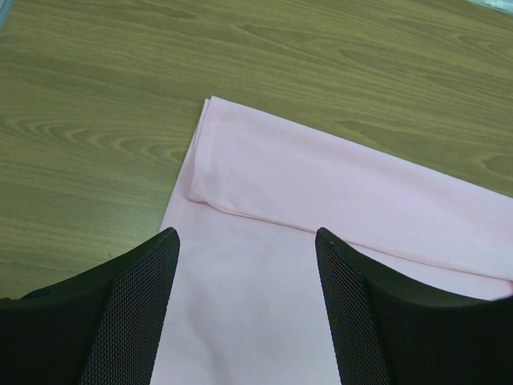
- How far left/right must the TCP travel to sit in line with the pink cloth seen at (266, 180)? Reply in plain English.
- Probably 15 millimeters right.
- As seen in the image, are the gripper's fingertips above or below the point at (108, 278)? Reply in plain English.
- In the image, the gripper's fingertips are above the point at (108, 278).
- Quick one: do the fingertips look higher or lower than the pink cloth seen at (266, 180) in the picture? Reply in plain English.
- In the picture, the fingertips appear lower than the pink cloth seen at (266, 180).
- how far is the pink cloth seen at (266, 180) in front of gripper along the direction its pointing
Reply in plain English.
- About 137 millimeters, forward only.
